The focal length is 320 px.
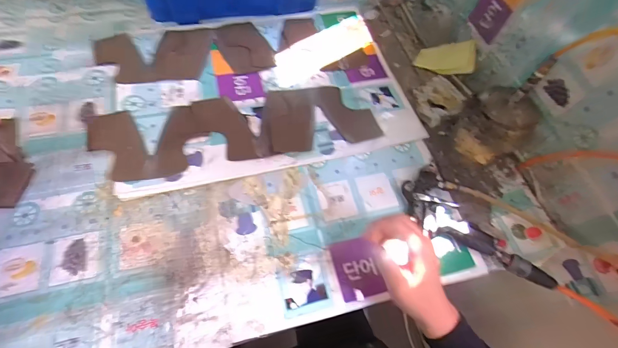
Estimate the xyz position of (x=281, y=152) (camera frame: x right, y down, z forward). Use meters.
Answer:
(-0.047, -0.037, 0.545)

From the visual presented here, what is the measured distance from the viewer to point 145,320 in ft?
1.343

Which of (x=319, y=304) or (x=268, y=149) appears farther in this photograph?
(x=268, y=149)

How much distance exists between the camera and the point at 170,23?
0.692 meters

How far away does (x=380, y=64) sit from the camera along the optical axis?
64.8 centimetres

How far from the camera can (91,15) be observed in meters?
0.684

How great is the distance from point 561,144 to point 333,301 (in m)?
0.415

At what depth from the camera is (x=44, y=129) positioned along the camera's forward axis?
0.533 m

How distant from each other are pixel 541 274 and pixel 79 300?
62.5 centimetres

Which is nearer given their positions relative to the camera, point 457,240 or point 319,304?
point 319,304

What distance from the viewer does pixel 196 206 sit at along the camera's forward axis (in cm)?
49.0

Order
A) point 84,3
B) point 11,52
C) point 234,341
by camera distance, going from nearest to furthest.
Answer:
point 234,341 < point 11,52 < point 84,3

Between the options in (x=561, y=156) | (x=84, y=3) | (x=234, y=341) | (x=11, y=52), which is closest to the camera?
(x=234, y=341)

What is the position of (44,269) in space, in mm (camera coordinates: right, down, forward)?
(-353, 127, 427)

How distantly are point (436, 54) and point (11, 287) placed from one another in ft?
2.693

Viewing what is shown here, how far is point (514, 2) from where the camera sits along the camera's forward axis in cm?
54.4

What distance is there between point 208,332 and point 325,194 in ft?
0.842

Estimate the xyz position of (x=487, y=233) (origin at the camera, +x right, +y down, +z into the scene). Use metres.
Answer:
(0.280, 0.093, 0.502)

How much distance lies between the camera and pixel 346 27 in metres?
0.702

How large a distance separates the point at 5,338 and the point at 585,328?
781 millimetres

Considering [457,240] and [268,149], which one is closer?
[457,240]

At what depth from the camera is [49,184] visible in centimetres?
49.2

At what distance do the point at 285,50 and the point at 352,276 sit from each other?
46.2 cm
